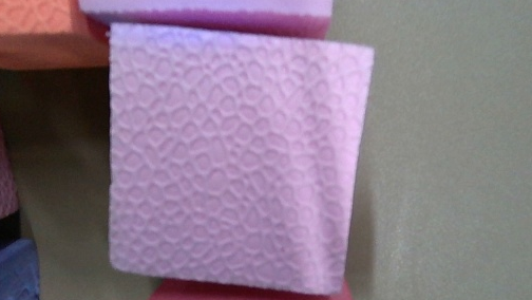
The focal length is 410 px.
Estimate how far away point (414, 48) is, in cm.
14.9
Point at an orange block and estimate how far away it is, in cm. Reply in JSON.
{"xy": [12, 15], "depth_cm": 9.4}
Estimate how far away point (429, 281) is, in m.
0.17
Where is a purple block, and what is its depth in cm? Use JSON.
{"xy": [236, 128], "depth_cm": 9.5}
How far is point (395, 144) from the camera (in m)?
0.16
